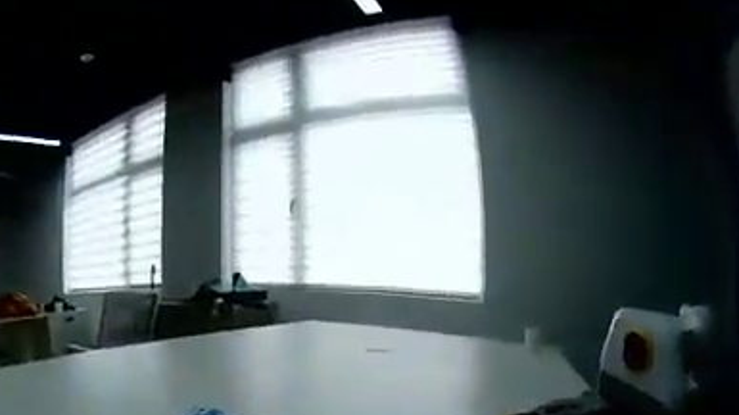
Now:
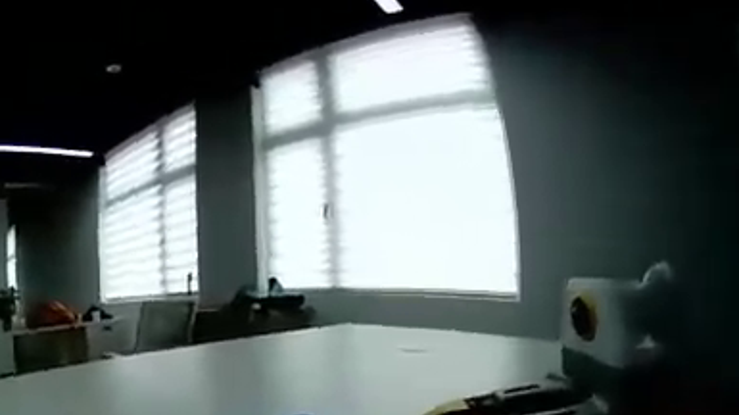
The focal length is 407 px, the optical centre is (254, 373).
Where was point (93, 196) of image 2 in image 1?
[58, 186]
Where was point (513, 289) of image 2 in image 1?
[476, 290]
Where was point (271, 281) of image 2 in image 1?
[235, 276]
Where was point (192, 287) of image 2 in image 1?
[155, 279]
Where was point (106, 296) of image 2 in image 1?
[68, 287]
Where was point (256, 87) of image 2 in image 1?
[228, 82]
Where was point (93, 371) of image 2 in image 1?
[61, 367]
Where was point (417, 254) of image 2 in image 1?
[382, 253]
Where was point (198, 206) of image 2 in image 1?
[164, 199]
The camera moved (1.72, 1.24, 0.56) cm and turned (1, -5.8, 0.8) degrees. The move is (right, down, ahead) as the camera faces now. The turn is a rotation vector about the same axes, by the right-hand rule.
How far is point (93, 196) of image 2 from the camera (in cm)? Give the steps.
In image 1: (58, 186)
Lens distortion: too large to triangulate
Estimated depth ≈ 469.4 cm
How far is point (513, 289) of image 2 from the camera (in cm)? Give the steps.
In image 1: (476, 290)
Lens distortion: too large to triangulate
Estimated depth ≈ 193.6 cm
